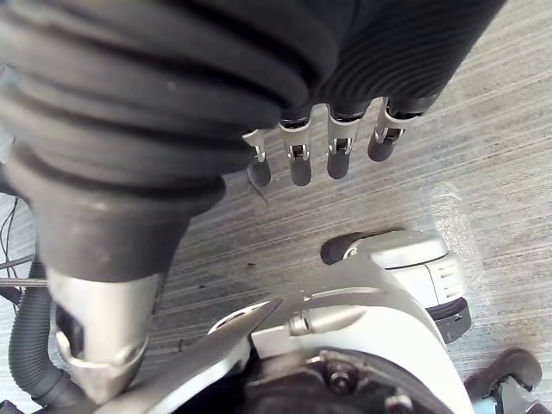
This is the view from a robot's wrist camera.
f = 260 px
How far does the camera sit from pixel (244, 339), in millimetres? 76
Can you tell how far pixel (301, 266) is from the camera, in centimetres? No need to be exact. 62
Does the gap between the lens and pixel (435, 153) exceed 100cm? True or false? false
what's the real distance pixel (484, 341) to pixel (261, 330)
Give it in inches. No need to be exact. 25
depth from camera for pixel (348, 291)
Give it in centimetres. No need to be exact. 9
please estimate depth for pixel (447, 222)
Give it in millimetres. 517
